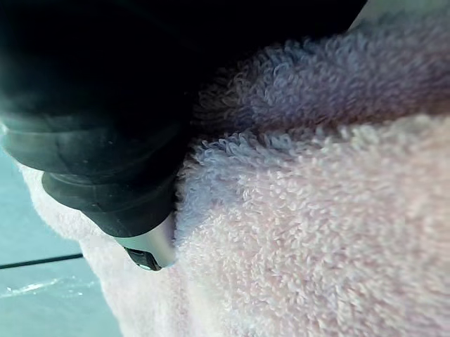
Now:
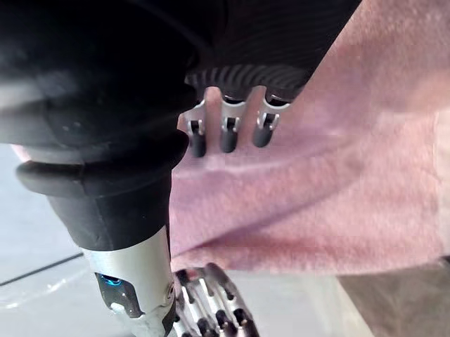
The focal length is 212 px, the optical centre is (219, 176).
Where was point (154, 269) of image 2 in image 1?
moved
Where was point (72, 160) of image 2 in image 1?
moved
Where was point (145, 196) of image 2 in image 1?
on the gripper
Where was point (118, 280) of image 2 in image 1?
on the gripper
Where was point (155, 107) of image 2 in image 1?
on the gripper
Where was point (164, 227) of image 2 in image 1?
on the gripper
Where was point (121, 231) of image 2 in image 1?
on the gripper
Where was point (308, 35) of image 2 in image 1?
on the gripper
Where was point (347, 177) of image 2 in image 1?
out of view
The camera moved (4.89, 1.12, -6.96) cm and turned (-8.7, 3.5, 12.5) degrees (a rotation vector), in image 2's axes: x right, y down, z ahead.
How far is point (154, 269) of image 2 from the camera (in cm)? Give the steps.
Same point in image 1: it moved, so can't triangulate
Estimated depth ≈ 8.2 cm
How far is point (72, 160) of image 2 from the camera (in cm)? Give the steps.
Same point in image 1: it moved, so can't triangulate
Estimated depth ≈ 5.0 cm
